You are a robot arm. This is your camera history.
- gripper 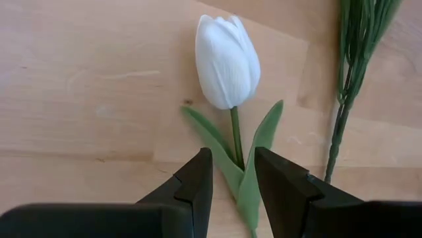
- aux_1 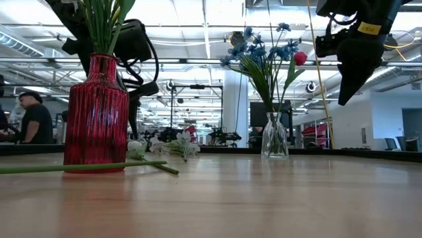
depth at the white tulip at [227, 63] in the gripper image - 0.112 m
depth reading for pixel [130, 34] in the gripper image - 0.111 m
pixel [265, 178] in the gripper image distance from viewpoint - 0.089 m
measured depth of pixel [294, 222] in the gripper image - 0.066 m
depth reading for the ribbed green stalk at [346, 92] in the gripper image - 0.176 m
